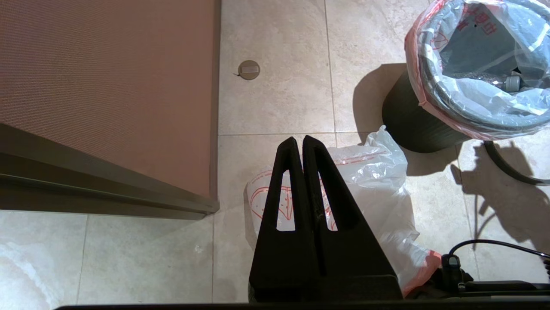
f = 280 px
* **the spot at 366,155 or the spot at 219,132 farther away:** the spot at 219,132
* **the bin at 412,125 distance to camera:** 605mm
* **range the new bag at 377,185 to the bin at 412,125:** 155mm
